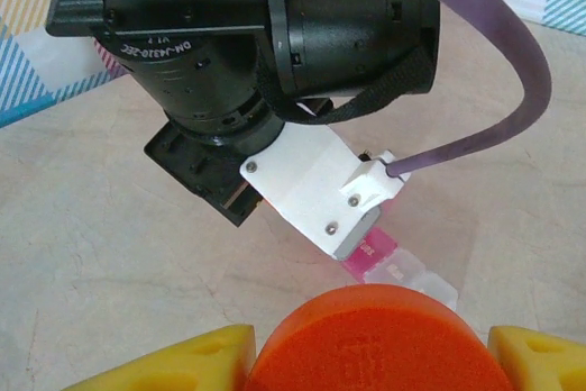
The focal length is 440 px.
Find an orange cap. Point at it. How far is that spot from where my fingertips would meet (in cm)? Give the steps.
Where the fingertips would meet: pixel (349, 350), depth ≈ 9.3 cm
Orange cap: pixel (372, 367), depth ≈ 7.0 cm
Ahead = object depth − fingertip depth = 7.0 − 9.3 = -2.3 cm
Right of the fingertips ≈ 0.3 cm
Down from the fingertips ≈ -0.6 cm
Straight-line distance = √(ahead² + right² + down²) = √((-2.3)² + 0.3² + (-0.6)²) = 2.4 cm
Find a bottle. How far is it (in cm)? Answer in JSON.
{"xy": [378, 261], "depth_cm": 31.9}
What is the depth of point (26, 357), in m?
0.316
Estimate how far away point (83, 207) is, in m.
0.430
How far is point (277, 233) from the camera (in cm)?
37.9
